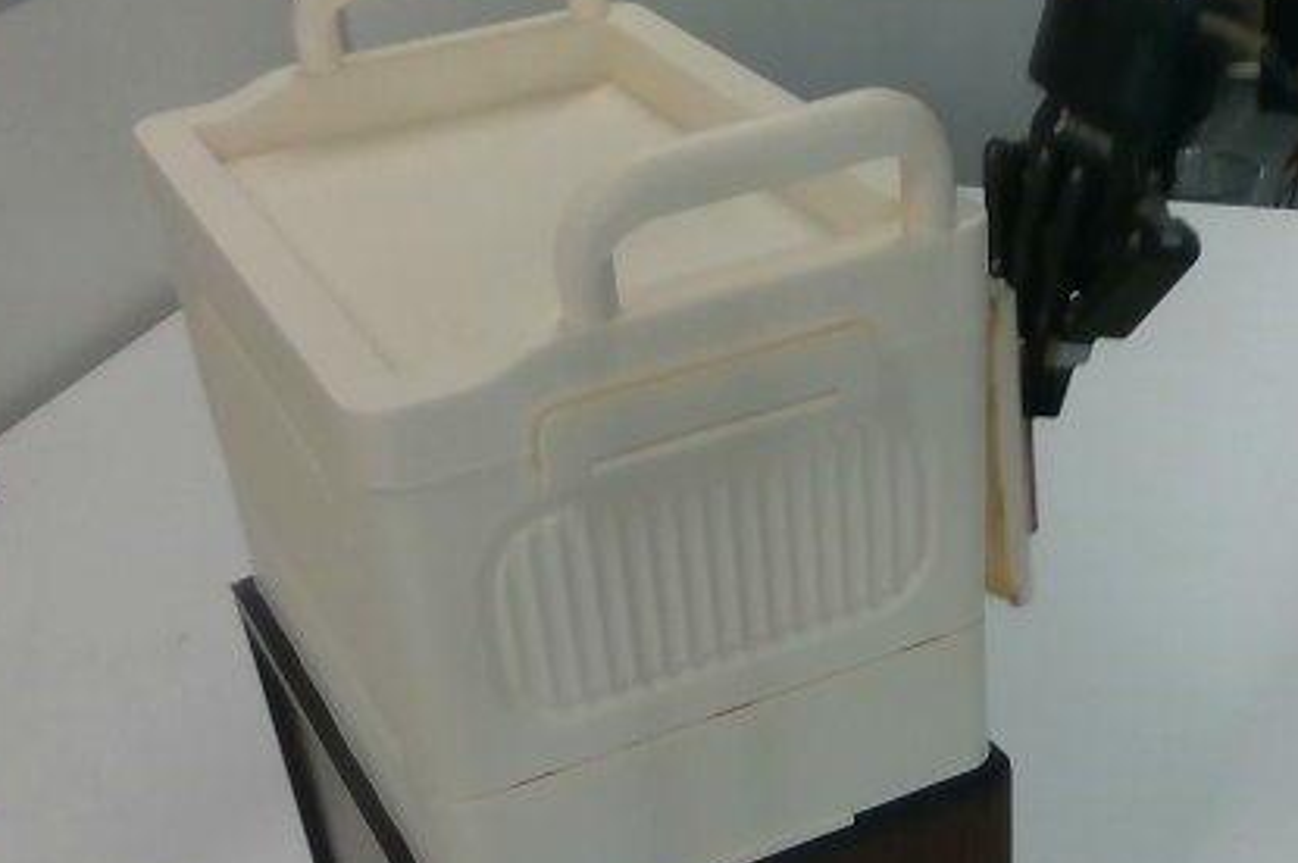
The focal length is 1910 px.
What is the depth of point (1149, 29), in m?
0.70
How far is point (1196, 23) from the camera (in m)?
0.72
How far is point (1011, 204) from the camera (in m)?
0.80
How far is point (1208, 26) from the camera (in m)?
0.71
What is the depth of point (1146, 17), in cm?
70.1
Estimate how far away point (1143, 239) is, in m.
0.72
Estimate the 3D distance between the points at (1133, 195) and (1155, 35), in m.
0.06
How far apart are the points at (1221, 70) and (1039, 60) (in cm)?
6.9
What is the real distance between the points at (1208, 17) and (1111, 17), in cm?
3.7
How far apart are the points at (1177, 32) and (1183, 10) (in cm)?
0.8
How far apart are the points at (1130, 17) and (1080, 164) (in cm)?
5.9
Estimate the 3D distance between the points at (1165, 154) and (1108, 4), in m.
0.06
